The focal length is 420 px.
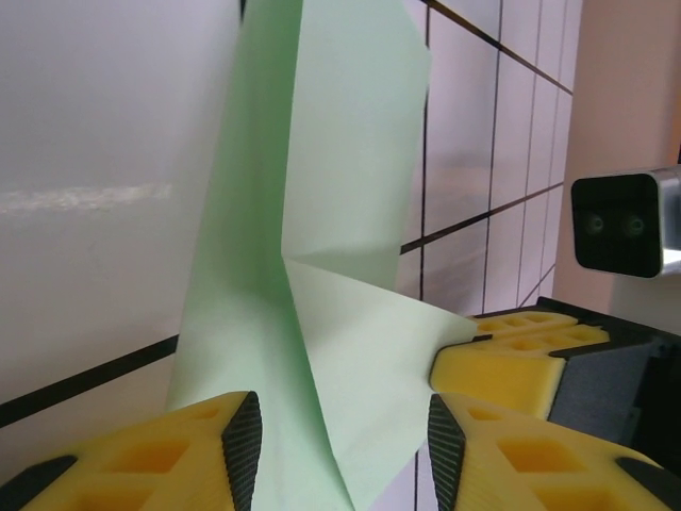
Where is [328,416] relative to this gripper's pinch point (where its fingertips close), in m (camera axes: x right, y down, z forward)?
(-0.005, 0.017, 0.042)

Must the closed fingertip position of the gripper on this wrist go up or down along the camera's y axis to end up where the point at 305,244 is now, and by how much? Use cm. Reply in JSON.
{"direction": "up", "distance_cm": 3.8}

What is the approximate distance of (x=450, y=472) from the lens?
8.1 cm

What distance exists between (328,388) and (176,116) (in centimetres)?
8.8

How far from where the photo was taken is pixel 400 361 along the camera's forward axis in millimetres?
139

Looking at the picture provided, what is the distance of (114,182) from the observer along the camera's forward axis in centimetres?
7.9

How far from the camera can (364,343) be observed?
128 mm

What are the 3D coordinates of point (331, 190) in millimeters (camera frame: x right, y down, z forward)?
(-2, -22, 134)

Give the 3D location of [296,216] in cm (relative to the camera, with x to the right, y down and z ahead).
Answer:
(-1.2, -1.2, 12.2)

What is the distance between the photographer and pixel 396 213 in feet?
0.559

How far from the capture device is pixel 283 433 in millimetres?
129

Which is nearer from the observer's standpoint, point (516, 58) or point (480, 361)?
point (480, 361)

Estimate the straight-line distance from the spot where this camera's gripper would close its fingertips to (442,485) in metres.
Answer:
0.025

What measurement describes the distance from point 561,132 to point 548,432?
0.457 metres

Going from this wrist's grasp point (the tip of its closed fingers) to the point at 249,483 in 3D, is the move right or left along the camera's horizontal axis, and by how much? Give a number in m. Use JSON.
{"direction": "left", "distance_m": 0.021}

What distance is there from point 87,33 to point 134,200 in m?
0.030

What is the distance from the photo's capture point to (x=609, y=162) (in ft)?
1.722

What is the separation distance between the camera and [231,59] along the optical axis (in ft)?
0.317

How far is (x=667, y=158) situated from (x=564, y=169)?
0.123 metres

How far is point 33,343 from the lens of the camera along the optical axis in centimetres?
7.1

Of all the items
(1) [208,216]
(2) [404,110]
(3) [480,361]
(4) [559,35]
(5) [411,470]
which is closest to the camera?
(1) [208,216]

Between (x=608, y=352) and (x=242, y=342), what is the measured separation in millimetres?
115

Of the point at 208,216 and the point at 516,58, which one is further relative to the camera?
the point at 516,58

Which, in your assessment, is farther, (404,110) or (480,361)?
(404,110)

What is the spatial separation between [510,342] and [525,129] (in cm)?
23.2

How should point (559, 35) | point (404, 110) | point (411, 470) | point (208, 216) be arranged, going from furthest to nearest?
1. point (559, 35)
2. point (411, 470)
3. point (404, 110)
4. point (208, 216)

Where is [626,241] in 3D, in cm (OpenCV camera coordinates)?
(11.6, -0.7, 16.8)
